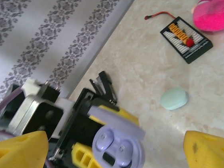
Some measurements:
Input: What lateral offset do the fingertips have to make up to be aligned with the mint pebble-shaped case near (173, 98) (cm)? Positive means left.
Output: -12.8
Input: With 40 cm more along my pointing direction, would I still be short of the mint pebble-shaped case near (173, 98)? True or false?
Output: False.
